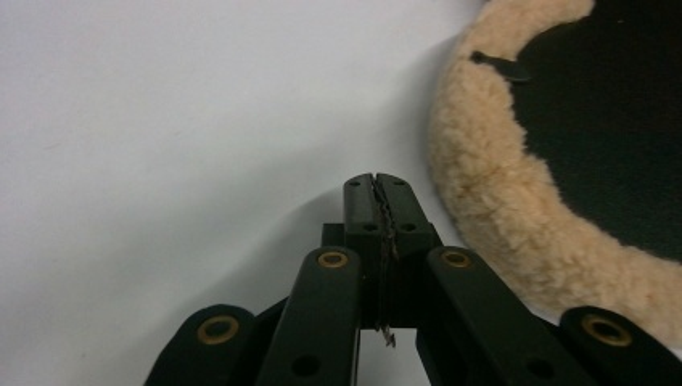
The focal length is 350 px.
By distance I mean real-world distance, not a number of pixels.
distance the spot at x=496, y=95 to the spot at x=587, y=26 = 6.1 centimetres.
range to the spot at x=587, y=26 = 13.5 centimetres.
d(the spot at x=176, y=106, the spot at x=317, y=18) = 7.1 centimetres.
the spot at x=317, y=18 compared to the spot at x=496, y=95, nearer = The spot at x=496, y=95.
the spot at x=420, y=145 observed depth = 13.0 centimetres.
the spot at x=111, y=203 → the spot at x=420, y=145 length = 10.7 centimetres.
the spot at x=111, y=203 distance from lens = 11.2 centimetres.
